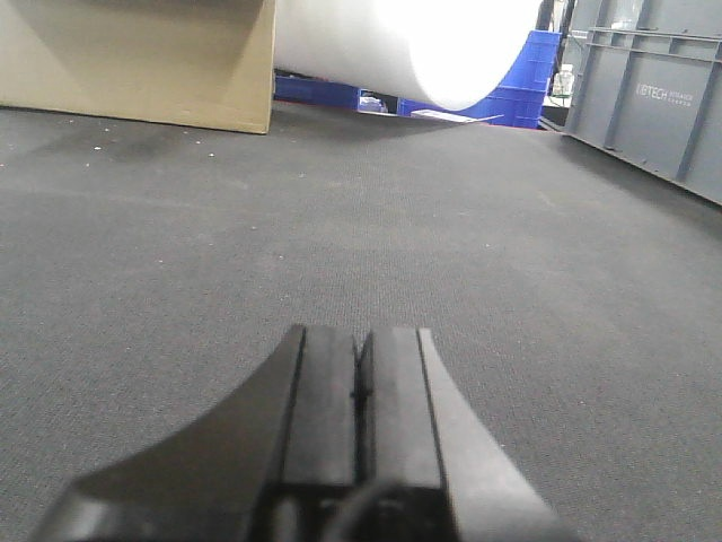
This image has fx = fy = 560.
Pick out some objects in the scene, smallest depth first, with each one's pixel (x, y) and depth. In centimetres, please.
1. brown cardboard box: [207, 63], 90.7 cm
2. gray plastic crate: [651, 101], 95.9 cm
3. white cylindrical roll: [449, 54], 104.5 cm
4. blue plastic crate: [314, 92], 128.9 cm
5. blue plastic crate: [518, 101], 145.2 cm

